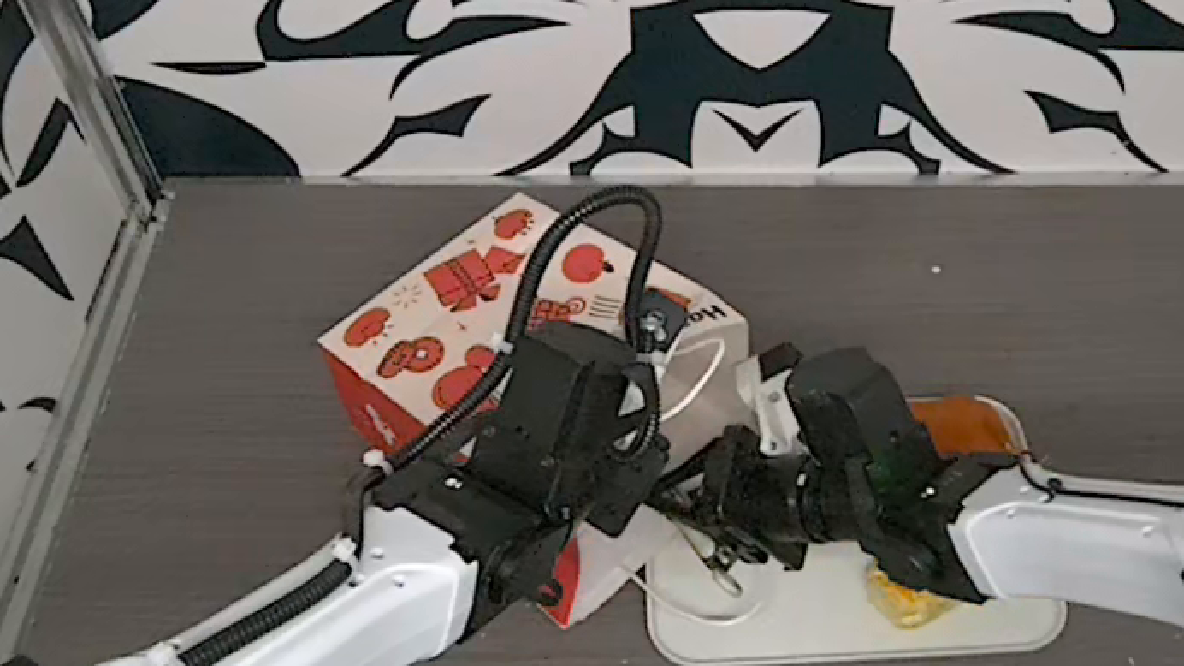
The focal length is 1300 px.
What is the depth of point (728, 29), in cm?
114.7
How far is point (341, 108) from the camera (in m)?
1.22
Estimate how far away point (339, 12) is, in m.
1.13
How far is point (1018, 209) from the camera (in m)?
1.26
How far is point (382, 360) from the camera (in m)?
0.96
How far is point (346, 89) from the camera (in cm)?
119.9
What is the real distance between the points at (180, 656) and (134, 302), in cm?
80.2
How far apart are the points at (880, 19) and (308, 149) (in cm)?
55.9
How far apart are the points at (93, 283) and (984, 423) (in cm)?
82.9
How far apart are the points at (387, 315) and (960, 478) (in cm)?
47.4
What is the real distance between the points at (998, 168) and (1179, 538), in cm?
75.5
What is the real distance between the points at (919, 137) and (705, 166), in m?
0.21
